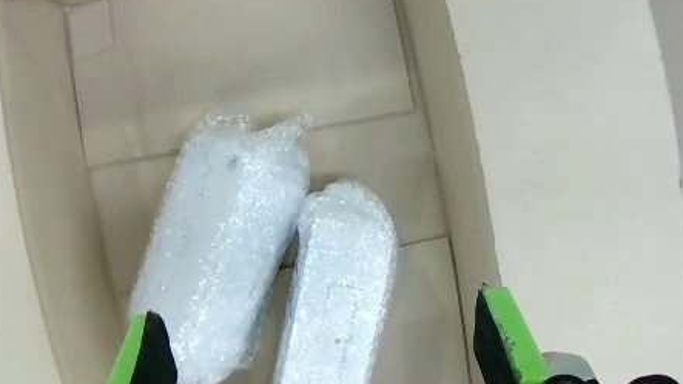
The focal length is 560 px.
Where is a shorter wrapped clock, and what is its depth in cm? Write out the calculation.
Position in the image: (333, 318)
Edges: (285, 317), (381, 333)
Size in pixels = √((381 − 285)² + (333 − 317)²) = 97 px
True size ≈ 5.5 cm
Depth = focal length × true size / size in pixels = 560 × 5.5 / 97 = 31.8 cm
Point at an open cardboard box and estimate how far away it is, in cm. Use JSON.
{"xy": [236, 13], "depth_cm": 38.3}
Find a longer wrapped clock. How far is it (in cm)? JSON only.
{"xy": [218, 252], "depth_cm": 30.6}
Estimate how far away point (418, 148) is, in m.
0.38
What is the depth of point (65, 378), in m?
0.29
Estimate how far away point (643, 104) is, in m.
0.26
